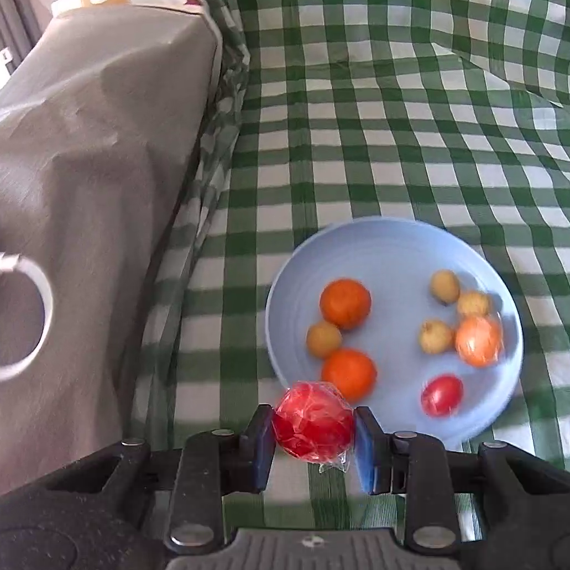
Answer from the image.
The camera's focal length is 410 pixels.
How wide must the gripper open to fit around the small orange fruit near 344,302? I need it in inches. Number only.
1.5
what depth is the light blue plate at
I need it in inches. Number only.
13.6
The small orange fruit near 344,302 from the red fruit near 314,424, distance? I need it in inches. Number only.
7.0
